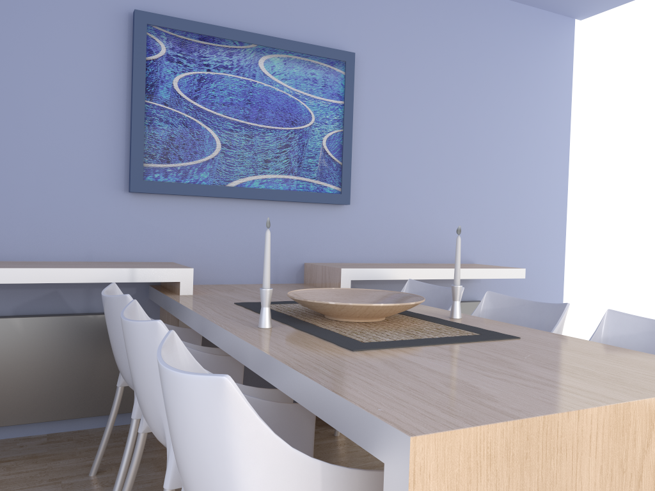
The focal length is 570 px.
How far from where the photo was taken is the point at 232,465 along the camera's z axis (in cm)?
93

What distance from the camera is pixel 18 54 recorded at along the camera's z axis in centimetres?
264

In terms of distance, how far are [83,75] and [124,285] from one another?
105 cm

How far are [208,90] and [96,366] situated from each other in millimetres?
1511

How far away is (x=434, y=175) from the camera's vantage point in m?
3.74

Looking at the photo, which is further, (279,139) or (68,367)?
(279,139)

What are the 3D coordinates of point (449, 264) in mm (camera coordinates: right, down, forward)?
(783, 125, 3647)

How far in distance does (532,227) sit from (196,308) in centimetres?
285

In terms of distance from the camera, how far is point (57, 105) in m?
2.72

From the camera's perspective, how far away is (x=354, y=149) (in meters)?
3.47

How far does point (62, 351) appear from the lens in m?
2.70

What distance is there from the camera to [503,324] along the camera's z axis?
6.60 ft

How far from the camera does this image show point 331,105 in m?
3.31

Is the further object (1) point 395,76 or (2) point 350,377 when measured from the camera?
(1) point 395,76

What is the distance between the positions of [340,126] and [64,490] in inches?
89.9

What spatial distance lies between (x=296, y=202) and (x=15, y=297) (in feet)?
4.99

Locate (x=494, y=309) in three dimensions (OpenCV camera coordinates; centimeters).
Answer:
(72, 28, 245)

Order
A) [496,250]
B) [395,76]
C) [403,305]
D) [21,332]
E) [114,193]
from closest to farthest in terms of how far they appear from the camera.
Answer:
[403,305] → [21,332] → [114,193] → [395,76] → [496,250]

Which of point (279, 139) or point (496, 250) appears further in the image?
point (496, 250)

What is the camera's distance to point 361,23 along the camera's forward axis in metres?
3.46

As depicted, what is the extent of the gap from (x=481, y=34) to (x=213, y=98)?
2.00 meters

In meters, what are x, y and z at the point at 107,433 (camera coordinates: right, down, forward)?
(-0.90, 0.77, 2.32)

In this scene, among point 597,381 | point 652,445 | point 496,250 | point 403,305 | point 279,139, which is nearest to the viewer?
point 652,445
